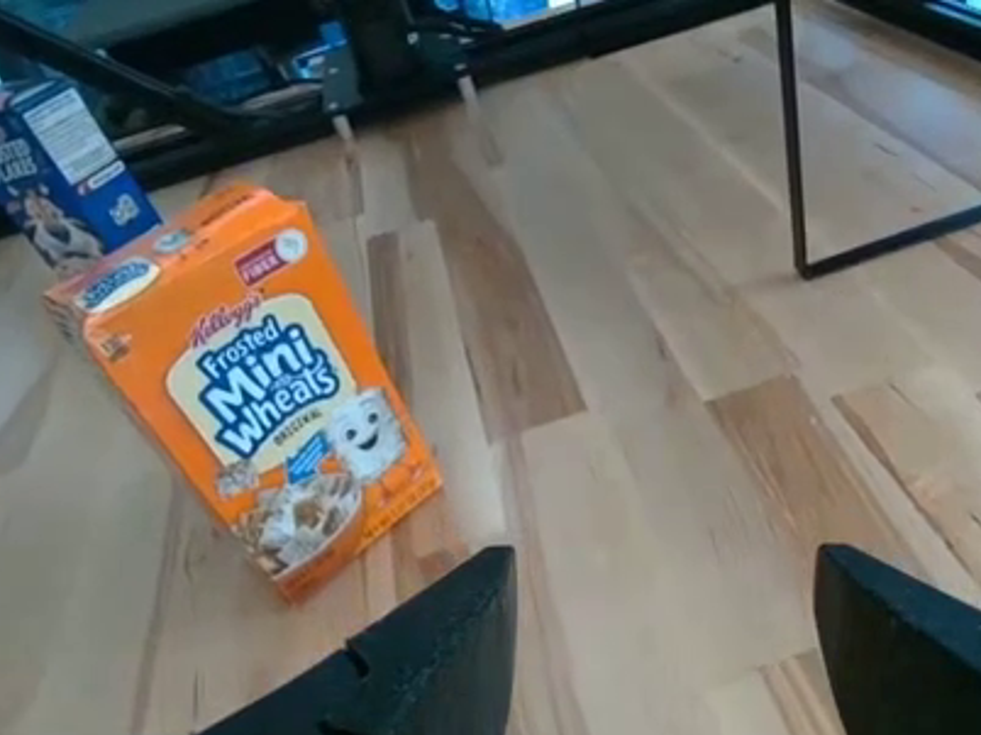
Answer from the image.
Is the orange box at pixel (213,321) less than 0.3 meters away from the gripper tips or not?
yep
